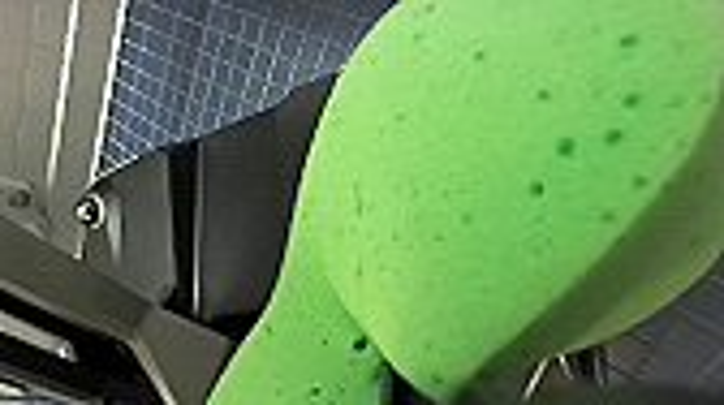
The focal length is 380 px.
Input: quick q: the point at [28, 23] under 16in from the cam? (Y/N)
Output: N.
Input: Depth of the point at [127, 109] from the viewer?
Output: 99.9cm.
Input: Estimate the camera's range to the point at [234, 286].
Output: 45.9cm.
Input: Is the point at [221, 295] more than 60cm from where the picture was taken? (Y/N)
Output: N.
